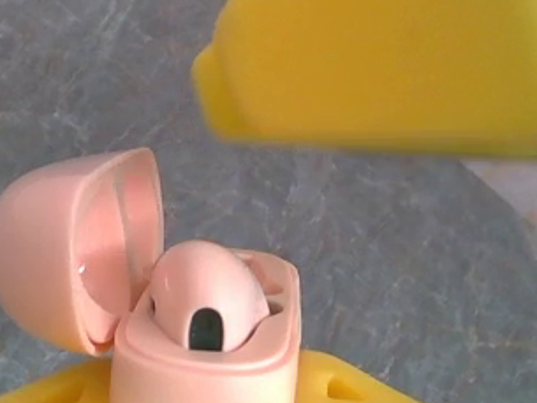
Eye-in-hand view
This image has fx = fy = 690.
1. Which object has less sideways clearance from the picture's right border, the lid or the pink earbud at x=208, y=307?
the pink earbud
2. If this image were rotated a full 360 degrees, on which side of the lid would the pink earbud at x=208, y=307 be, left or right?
right
